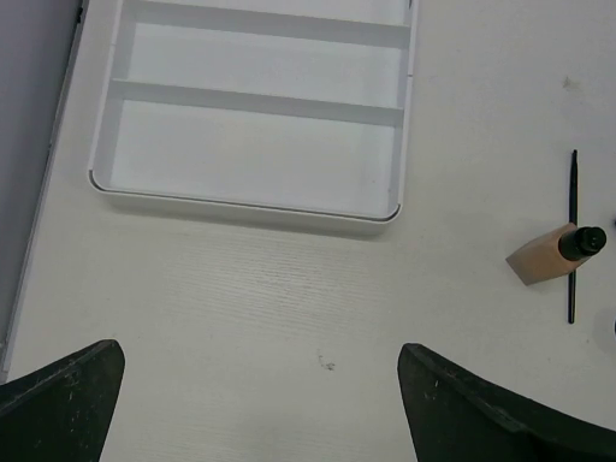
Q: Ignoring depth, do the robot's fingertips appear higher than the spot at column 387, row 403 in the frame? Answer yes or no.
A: Yes
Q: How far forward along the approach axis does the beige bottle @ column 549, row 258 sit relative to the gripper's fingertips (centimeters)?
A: 17.4 cm
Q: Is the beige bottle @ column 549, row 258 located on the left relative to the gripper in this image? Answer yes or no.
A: No
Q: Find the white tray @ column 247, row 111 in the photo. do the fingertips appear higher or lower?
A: Lower
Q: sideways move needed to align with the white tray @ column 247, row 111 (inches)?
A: 1.0 in left
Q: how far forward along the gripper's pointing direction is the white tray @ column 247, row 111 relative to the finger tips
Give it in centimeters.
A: 33.1 cm
